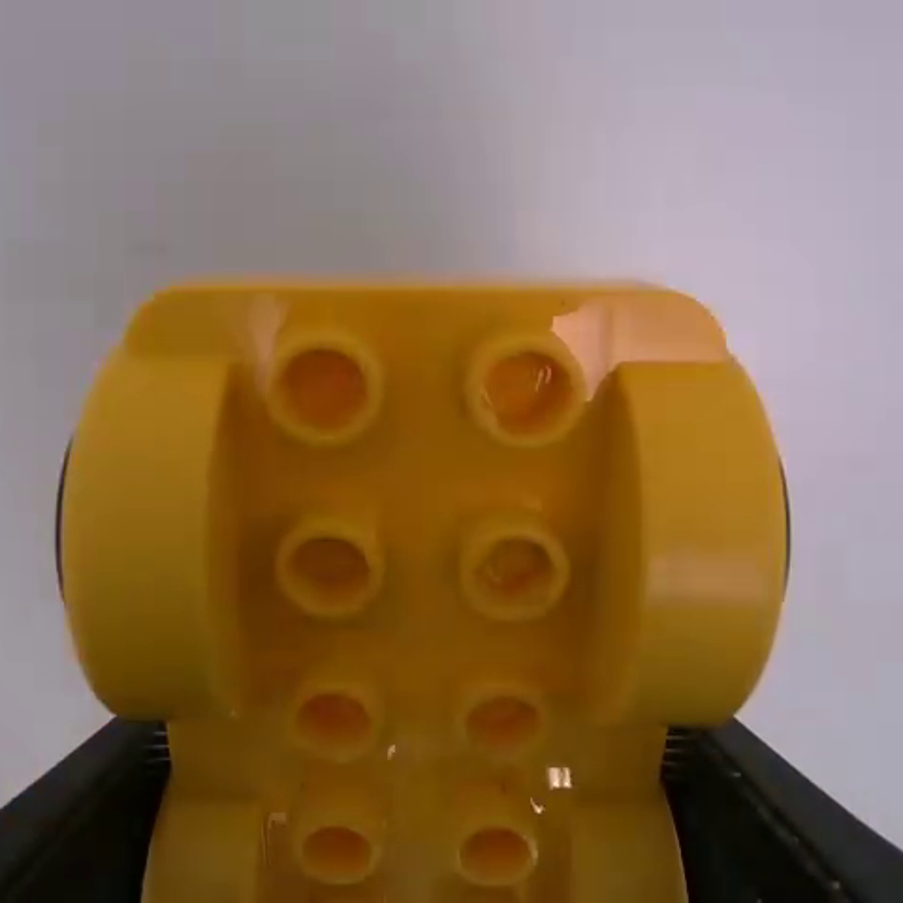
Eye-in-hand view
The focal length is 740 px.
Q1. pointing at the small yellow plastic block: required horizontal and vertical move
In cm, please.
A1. right: 0.0; up: 3.6

